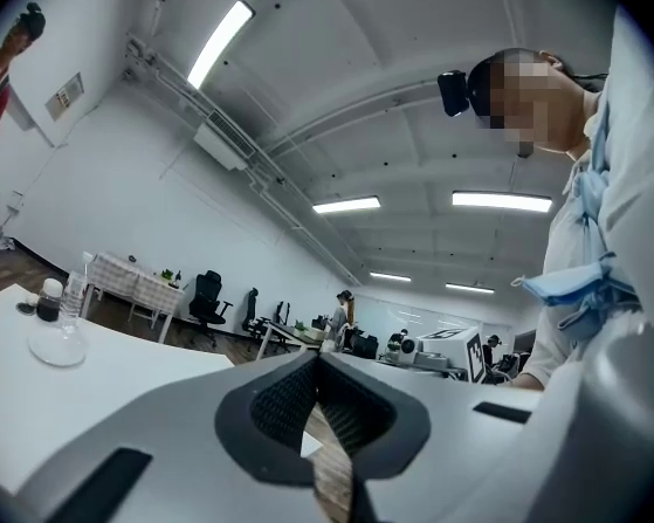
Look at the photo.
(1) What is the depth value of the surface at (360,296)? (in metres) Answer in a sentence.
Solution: In camera coordinates, the surface at (360,296) has a depth of 6.09 metres.
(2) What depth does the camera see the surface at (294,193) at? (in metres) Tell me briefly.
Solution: The depth at the surface at (294,193) is 3.52 metres.
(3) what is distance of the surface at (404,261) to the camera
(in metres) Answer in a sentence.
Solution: In camera coordinates, the surface at (404,261) has a depth of 5.04 metres.
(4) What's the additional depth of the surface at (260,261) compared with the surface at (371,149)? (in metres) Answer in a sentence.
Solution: From the camera, the surface at (260,261) is more distant than the surface at (371,149) by 1.15 metres.
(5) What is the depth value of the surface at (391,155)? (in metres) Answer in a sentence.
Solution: From the viewpoint of this photo, the surface at (391,155) is 2.45 metres away.
